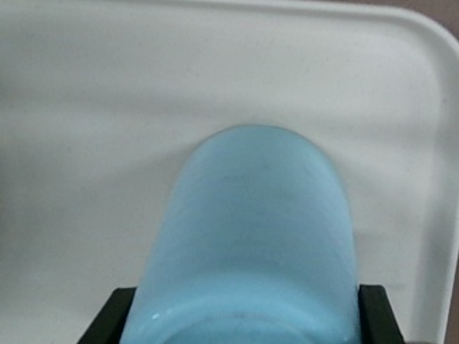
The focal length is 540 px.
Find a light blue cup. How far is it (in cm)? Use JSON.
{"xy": [241, 340], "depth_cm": 11.4}
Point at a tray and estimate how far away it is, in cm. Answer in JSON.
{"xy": [42, 106], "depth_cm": 18.5}
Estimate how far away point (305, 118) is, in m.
0.187
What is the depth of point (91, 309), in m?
0.201
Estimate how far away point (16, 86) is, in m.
0.184
